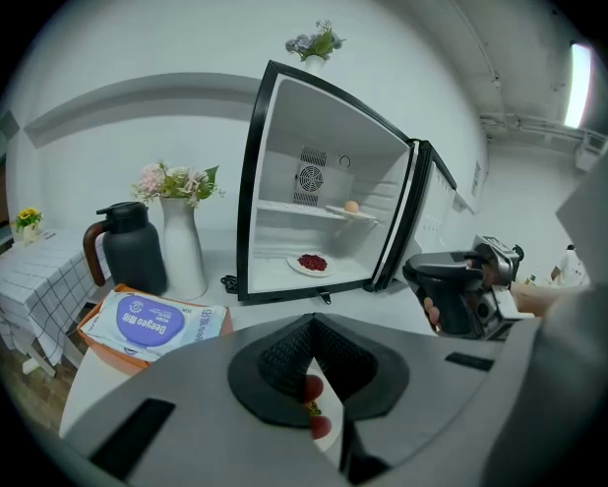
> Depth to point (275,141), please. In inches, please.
14.8 in
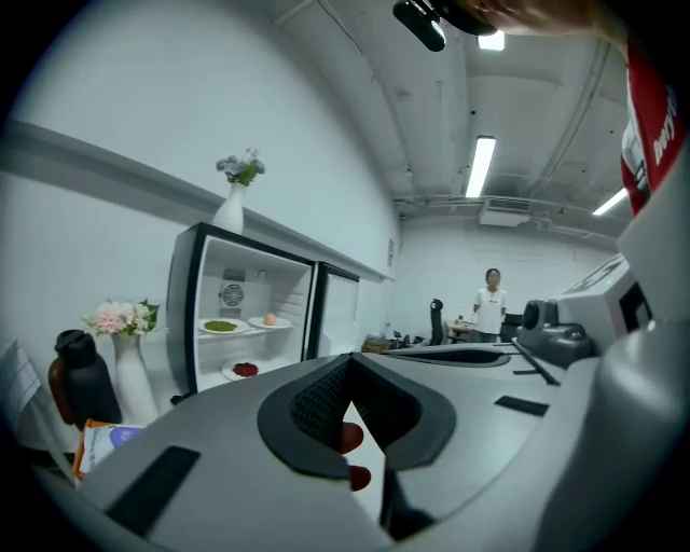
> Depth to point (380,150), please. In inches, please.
76.3 in
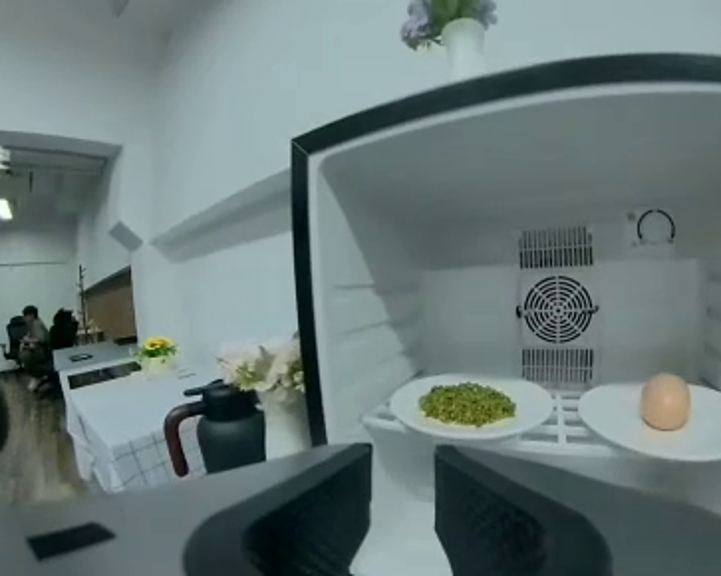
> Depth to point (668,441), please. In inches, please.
5.2 in
